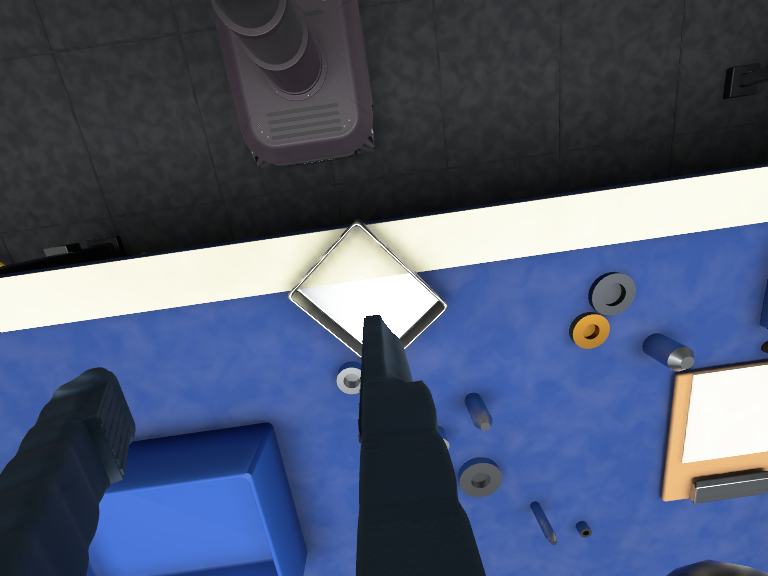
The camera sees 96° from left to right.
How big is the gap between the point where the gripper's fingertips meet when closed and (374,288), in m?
0.273

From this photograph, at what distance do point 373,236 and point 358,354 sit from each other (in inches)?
6.12

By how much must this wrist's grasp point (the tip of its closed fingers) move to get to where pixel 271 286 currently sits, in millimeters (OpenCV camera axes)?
(-138, -34, 263)

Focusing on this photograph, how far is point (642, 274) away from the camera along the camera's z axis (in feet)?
1.556

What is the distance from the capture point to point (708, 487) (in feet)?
1.818

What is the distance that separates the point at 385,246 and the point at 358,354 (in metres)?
0.146

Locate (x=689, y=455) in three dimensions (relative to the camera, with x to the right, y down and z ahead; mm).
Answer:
(480, 263, 546)

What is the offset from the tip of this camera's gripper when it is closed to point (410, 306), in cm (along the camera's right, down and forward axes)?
(4.5, -0.7, 28.0)

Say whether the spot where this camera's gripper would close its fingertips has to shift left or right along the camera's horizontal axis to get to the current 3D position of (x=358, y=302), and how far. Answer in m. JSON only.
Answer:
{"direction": "left", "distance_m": 0.025}

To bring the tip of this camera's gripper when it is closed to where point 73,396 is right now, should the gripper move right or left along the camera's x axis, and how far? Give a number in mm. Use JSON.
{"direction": "left", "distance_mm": 119}

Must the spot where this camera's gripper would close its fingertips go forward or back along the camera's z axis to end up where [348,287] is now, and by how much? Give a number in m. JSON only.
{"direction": "forward", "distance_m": 0.269}

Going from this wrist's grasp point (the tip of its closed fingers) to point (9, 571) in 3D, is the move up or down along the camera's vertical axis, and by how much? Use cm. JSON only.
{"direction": "down", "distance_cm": 2.8}

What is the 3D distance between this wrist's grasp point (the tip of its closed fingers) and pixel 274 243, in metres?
0.293

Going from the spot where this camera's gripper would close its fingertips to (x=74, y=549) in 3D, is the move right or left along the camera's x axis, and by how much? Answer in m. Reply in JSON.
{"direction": "left", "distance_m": 0.078}

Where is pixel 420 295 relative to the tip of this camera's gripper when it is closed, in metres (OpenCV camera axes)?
(0.059, -0.022, 0.276)

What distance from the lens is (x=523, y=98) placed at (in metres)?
1.254

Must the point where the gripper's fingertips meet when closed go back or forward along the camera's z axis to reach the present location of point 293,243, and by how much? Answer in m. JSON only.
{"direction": "forward", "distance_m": 0.248}

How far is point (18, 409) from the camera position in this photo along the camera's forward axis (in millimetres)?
498

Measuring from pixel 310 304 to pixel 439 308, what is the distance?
17.0 centimetres

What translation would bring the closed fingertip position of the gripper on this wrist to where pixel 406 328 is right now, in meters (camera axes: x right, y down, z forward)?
(0.041, 0.024, 0.289)
